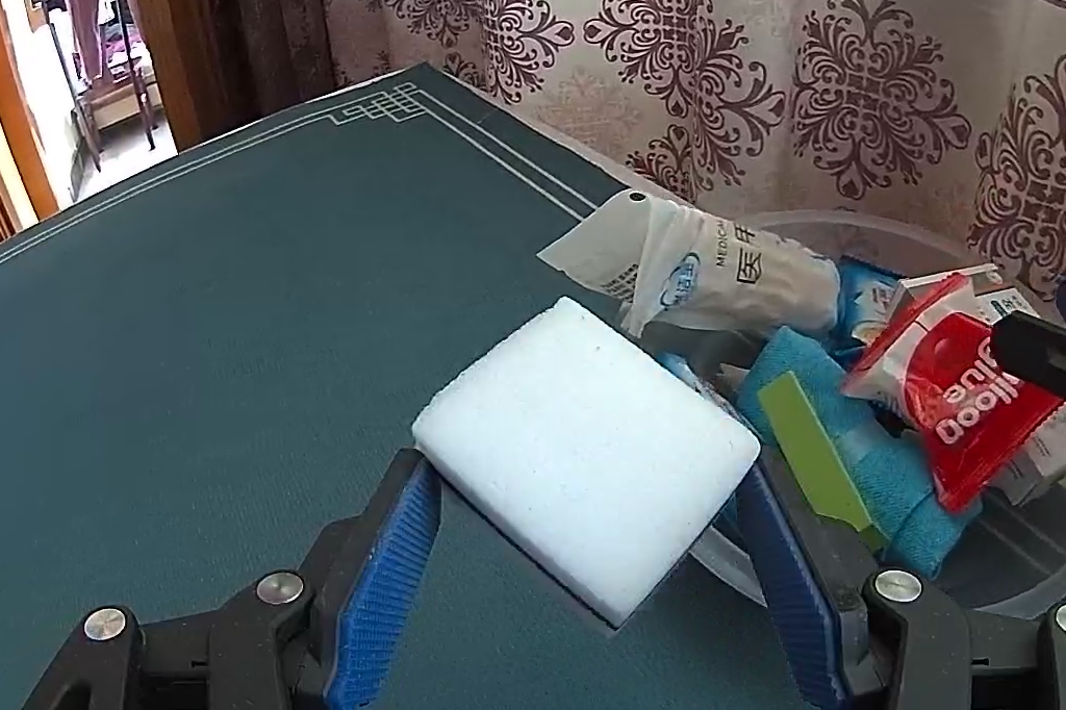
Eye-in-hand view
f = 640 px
**Question:** If the photo were cut along a vertical line running between the red packet at pixel (931,368) and the white sponge, which piece would hold the red packet at pixel (931,368), the left or right one? Format: JSON
**Answer:** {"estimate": "right"}

**Question:** Would the white sponge need a longer hook than the red packet at pixel (931,368) to pull it in to the camera? Format: JSON
**Answer:** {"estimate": "no"}

**Question:** Which of the red packet at pixel (931,368) or the white sponge would a right-to-left scan of the image pass over first? Format: JSON
**Answer:** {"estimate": "the red packet"}

**Question:** Would an on-camera flash light the white sponge more strongly than the red packet at pixel (931,368)? Format: JSON
**Answer:** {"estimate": "yes"}

